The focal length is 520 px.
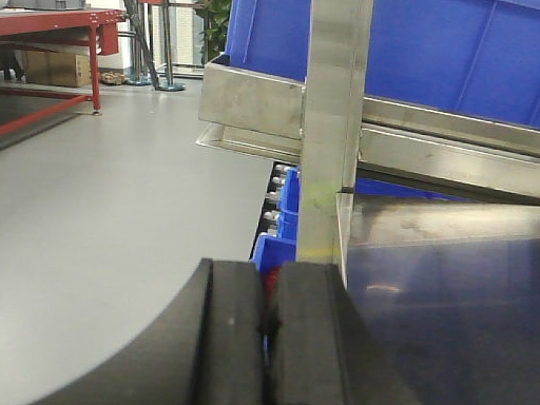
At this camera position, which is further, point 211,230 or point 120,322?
point 211,230

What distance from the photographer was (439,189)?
2.004 feet

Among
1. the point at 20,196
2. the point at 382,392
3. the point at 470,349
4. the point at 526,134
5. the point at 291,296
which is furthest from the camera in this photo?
the point at 20,196

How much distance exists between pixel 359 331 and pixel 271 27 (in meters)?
0.616

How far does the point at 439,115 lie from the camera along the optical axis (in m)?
0.610

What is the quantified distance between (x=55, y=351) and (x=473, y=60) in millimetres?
1340

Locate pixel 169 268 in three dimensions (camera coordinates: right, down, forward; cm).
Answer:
(-37.3, 24.4, 193.0)

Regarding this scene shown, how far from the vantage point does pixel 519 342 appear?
338 mm

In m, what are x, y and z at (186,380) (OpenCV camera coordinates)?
(-0.012, 0.025, 0.073)

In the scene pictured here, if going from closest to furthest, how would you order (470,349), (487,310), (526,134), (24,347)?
(470,349) → (487,310) → (526,134) → (24,347)

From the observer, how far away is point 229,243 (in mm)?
2228

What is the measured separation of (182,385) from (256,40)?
64.0cm

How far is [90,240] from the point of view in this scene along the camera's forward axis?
6.420ft

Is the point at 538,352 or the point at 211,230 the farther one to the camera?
the point at 211,230

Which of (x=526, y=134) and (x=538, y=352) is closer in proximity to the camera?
(x=538, y=352)

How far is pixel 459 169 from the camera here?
0.598m

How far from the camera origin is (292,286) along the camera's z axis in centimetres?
10.1

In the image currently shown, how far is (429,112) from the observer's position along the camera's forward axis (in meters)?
0.610

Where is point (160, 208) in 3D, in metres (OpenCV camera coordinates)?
(-0.492, 0.026, 2.339)

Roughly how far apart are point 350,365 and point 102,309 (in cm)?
170.5

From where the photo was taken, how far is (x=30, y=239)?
189.4 cm

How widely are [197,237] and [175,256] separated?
198 millimetres

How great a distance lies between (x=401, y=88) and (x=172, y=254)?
1478mm
